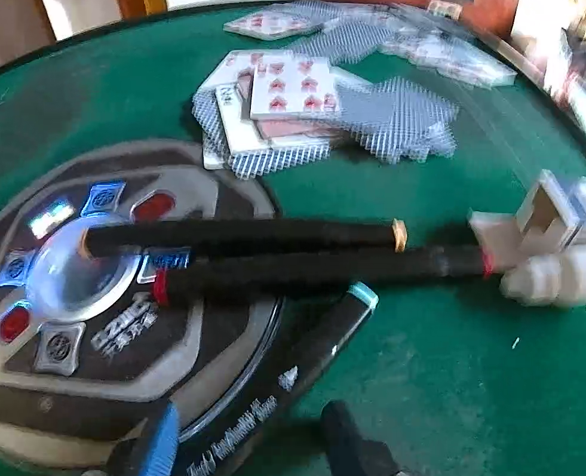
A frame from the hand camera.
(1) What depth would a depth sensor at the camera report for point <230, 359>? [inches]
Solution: ~5.3 in
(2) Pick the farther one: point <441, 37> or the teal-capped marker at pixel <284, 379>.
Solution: point <441, 37>
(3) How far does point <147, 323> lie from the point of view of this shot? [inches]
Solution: ~5.6 in
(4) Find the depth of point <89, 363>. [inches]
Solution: ~5.1 in
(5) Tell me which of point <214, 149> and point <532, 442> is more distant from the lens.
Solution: point <214, 149>
